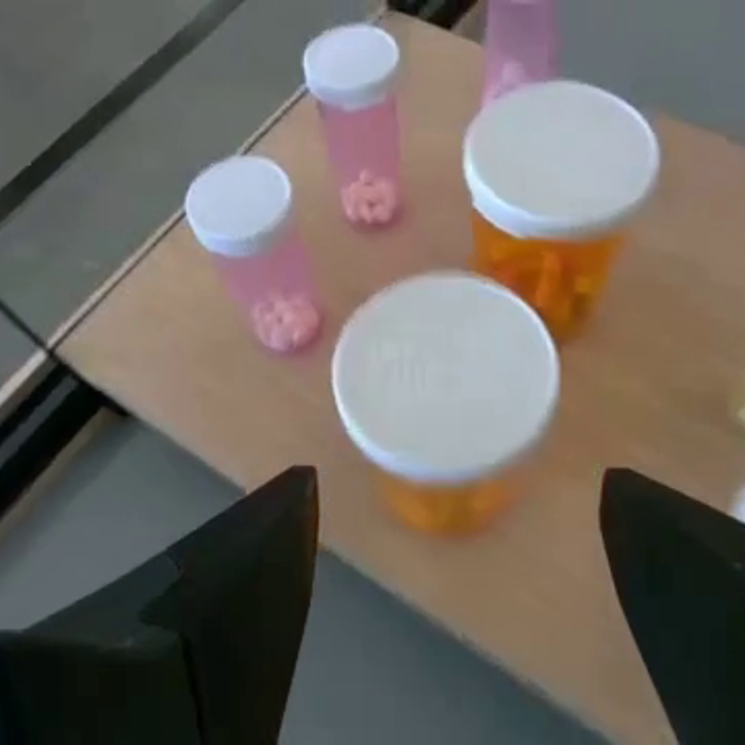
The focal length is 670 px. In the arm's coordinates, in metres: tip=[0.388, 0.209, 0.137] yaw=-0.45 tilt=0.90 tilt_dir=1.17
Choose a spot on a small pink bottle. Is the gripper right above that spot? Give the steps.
Small pink bottle: pixel (236, 203)
Going straight down, the gripper lands at: (458, 605)
Offset right in the picture ≈ -0.051 m
Offset up in the picture ≈ 0.080 m
Picture right, in the arm's axes = (cos(yaw), sin(yaw)) = (cos(-0.45), sin(-0.45)) = (0.900, -0.435)
Picture up, in the arm's axes = (-sin(yaw), cos(yaw)) = (0.435, 0.900)
Move = offset right * picture right + offset up * picture up = -0.051 * (0.900, -0.435) + 0.080 * (0.435, 0.900) = (-0.011, 0.094) m
New position = tip + move = (0.388, 0.209) + (-0.011, 0.094) = (0.377, 0.303) m
Length of the move = sqrt((-0.011)^2 + 0.094^2) = 0.095 m
Lined up (within 0.02 m)? 0.095 >= 0.02, so no
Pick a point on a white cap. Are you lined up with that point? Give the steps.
White cap: pixel (443, 363)
Going straight down, the gripper lands at: (458, 605)
Offset right in the picture ≈ -0.002 m
Offset up in the picture ≈ 0.031 m
Picture right, in the arm's axes = (cos(yaw), sin(yaw)) = (cos(-0.45), sin(-0.45)) = (0.900, -0.435)
Picture up, in the arm's axes = (-sin(yaw), cos(yaw)) = (0.435, 0.900)
Move = offset right * picture right + offset up * picture up = -0.002 * (0.900, -0.435) + 0.031 * (0.435, 0.900) = (0.012, 0.029) m
New position = tip + move = (0.388, 0.209) + (0.012, 0.029) = (0.400, 0.238) m
Length of the move = sqrt(0.012^2 + 0.029^2) = 0.031 m
Lined up (within 0.02 m)? 0.031 >= 0.02, so no
